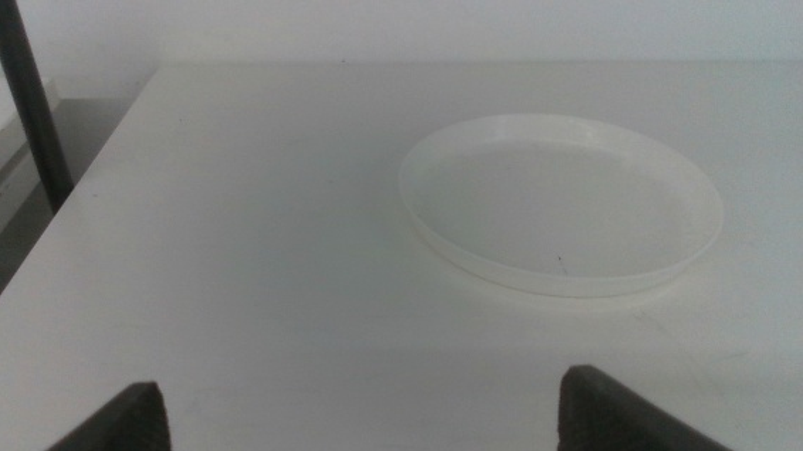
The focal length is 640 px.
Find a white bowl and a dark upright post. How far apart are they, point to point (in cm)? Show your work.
White bowl: at (562, 202), depth: about 39.8 cm
Dark upright post: at (26, 98), depth: about 38.8 cm
Difference across the image: about 33.2 cm
Depth difference = 39.8 - 38.8 = 1.0 cm
Total distance = sqrt(difference across the image^2 + depth difference^2) = sqrt(33.2^2 + 1.0^2) = 33.2 cm
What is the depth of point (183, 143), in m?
0.472
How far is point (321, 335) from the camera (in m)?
0.315
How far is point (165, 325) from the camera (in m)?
0.322
